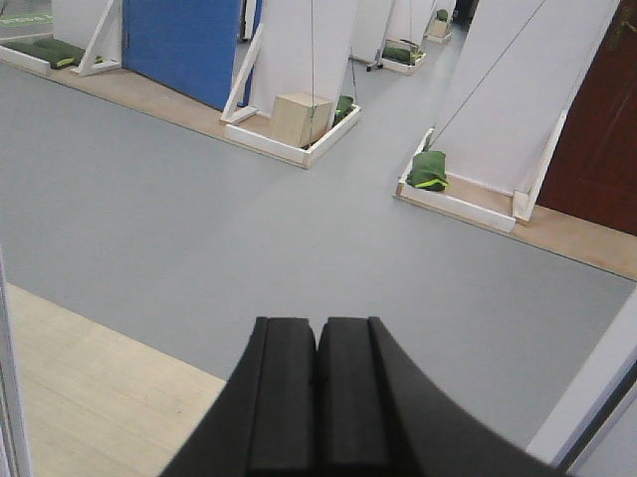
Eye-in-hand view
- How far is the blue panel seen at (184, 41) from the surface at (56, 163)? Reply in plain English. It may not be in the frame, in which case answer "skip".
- Approximately 1.27 m.
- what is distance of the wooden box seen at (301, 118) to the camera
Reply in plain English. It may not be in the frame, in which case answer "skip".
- Approximately 2.68 m.
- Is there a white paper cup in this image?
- no
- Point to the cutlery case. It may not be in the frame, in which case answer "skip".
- skip
